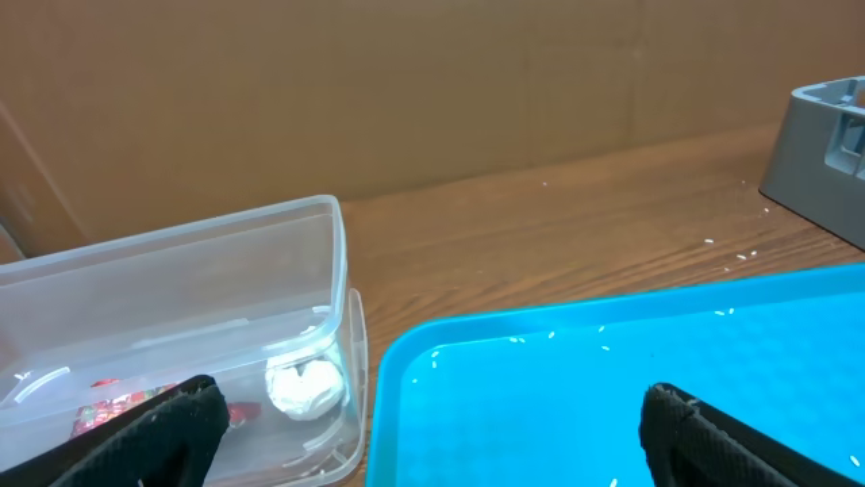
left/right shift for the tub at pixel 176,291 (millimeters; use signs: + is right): -225
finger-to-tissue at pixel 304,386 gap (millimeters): 216
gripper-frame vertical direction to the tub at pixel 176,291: down
